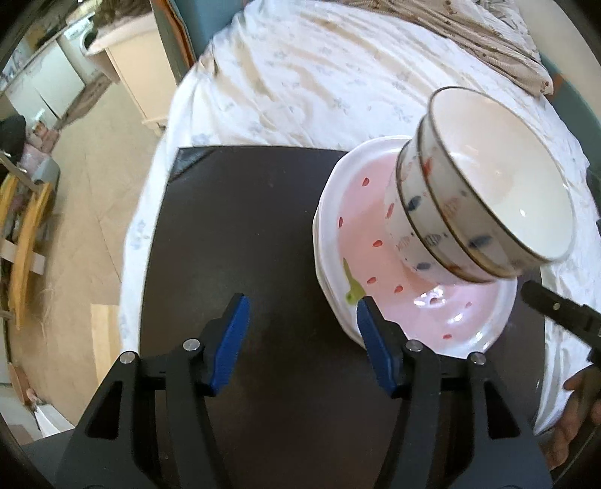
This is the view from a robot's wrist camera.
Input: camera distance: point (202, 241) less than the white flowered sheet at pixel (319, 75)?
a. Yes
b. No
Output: a
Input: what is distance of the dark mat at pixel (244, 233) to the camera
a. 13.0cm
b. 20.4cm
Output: b
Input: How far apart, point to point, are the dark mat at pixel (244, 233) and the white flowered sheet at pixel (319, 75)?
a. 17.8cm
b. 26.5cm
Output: b
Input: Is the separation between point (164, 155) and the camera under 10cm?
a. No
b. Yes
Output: a
